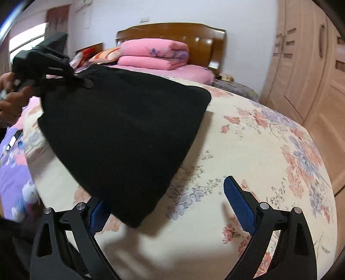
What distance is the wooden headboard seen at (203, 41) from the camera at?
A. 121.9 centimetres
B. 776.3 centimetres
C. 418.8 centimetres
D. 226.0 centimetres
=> A. 121.9 centimetres
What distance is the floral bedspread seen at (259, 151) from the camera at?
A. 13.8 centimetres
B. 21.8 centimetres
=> B. 21.8 centimetres
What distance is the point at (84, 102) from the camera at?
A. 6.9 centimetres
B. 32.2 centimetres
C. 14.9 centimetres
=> C. 14.9 centimetres
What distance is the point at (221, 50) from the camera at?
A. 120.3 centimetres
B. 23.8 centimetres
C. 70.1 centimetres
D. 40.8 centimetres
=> A. 120.3 centimetres
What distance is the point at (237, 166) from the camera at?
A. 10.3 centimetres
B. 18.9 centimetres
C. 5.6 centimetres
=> B. 18.9 centimetres
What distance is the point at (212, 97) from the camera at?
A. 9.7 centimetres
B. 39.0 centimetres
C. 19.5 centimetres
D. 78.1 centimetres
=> B. 39.0 centimetres
